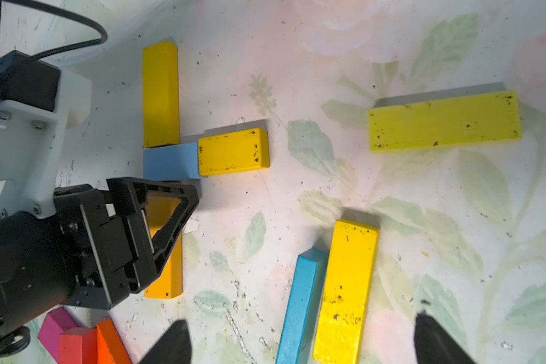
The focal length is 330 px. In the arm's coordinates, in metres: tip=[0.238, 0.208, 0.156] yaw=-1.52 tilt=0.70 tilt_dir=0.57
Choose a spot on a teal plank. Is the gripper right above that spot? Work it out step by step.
Teal plank: at (298, 326)
Going straight down, the gripper lands at: (371, 250)
Gap right in the image ≈ -0.048 m
Gap up in the image ≈ -0.048 m
Image right, in the arm's axes = (cos(yaw), sin(yaw)) = (cos(-1.52), sin(-1.52)) = (0.051, -0.999)
Image up, in the arm's axes = (-sin(yaw), cos(yaw)) = (0.999, 0.051)
Move = gap right × image right + gap up × image up = -0.048 × (0.051, -0.999) + (-0.048) × (0.999, 0.051) = (-0.050, 0.046) m
New position = tip + move = (0.238, 0.208) + (-0.050, 0.046) = (0.188, 0.254) m
Distance to move = √((-0.050)² + 0.046²) = 0.068 m
Lined up (within 0.02 m)? 0.068 ≥ 0.02, so no
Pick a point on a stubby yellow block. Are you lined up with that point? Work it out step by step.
Stubby yellow block: at (233, 152)
Going straight down, the gripper lands at: (371, 250)
Gap right in the image ≈ -0.107 m
Gap up in the image ≈ 0.065 m
Image right, in the arm's axes = (cos(yaw), sin(yaw)) = (cos(-1.52), sin(-1.52)) = (0.051, -0.999)
Image up, in the arm's axes = (-sin(yaw), cos(yaw)) = (0.999, 0.051)
Move = gap right × image right + gap up × image up = -0.107 × (0.051, -0.999) + 0.065 × (0.999, 0.051) = (0.059, 0.110) m
New position = tip + move = (0.238, 0.208) + (0.059, 0.110) = (0.297, 0.318) m
Distance to move = √(0.059² + 0.110²) = 0.125 m
Lined up (within 0.02 m)? 0.125 ≥ 0.02, so no
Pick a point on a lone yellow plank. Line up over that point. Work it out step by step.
Lone yellow plank: at (446, 120)
Going straight down, the gripper lands at: (371, 250)
Gap right in the image ≈ 0.049 m
Gap up in the image ≈ 0.079 m
Image right, in the arm's axes = (cos(yaw), sin(yaw)) = (cos(-1.52), sin(-1.52)) = (0.051, -0.999)
Image up, in the arm's axes = (-sin(yaw), cos(yaw)) = (0.999, 0.051)
Move = gap right × image right + gap up × image up = 0.049 × (0.051, -0.999) + 0.079 × (0.999, 0.051) = (0.081, -0.045) m
New position = tip + move = (0.238, 0.208) + (0.081, -0.045) = (0.319, 0.163) m
Distance to move = √(0.081² + (-0.045)²) = 0.093 m
Already lined up (within 0.02 m)? 0.093 ≥ 0.02, so no
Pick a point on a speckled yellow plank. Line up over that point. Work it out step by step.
Speckled yellow plank: at (346, 297)
Going straight down, the gripper lands at: (371, 250)
Gap right in the image ≈ -0.018 m
Gap up in the image ≈ -0.029 m
Image right, in the arm's axes = (cos(yaw), sin(yaw)) = (cos(-1.52), sin(-1.52)) = (0.051, -0.999)
Image up, in the arm's axes = (-sin(yaw), cos(yaw)) = (0.999, 0.051)
Move = gap right × image right + gap up × image up = -0.018 × (0.051, -0.999) + (-0.029) × (0.999, 0.051) = (-0.030, 0.017) m
New position = tip + move = (0.238, 0.208) + (-0.030, 0.017) = (0.208, 0.225) m
Distance to move = √((-0.030)² + 0.017²) = 0.034 m
Already lined up (within 0.02 m)? 0.034 ≥ 0.02, so no
